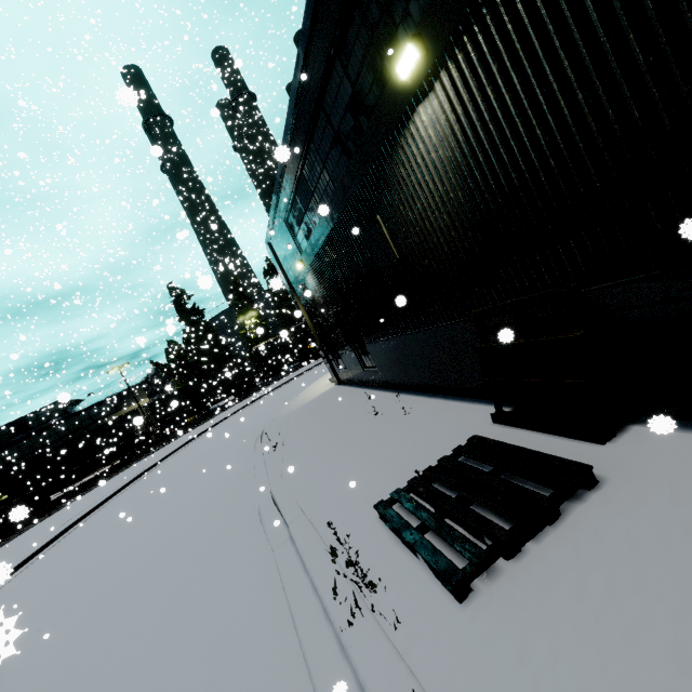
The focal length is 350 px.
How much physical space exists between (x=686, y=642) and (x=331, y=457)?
21.4ft

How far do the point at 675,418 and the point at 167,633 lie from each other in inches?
293

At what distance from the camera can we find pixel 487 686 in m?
2.41

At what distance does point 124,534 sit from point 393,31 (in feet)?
48.2

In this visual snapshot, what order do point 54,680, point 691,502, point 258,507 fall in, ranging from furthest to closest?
point 258,507 > point 54,680 > point 691,502

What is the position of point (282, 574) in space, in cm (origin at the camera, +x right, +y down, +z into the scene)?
(-93, 335, 506)

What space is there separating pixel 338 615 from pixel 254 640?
4.84ft

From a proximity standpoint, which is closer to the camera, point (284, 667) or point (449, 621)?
point (449, 621)

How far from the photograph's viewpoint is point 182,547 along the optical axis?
8023mm

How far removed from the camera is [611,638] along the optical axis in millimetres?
2324

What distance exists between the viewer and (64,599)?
27.7ft

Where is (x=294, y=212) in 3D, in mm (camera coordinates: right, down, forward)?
(-1817, -4725, 12242)

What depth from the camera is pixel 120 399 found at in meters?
44.2

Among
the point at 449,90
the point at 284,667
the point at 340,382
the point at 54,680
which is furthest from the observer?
the point at 340,382

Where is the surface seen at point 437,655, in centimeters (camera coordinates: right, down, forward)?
(73, 247, 276)

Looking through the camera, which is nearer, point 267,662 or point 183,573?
point 267,662

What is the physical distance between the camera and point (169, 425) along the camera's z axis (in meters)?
38.2

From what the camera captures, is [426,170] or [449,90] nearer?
[449,90]

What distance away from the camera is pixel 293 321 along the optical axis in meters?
52.9

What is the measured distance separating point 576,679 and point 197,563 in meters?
6.83

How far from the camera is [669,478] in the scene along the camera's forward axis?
3.27m

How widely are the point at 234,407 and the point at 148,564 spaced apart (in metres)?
28.1

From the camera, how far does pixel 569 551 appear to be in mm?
3059
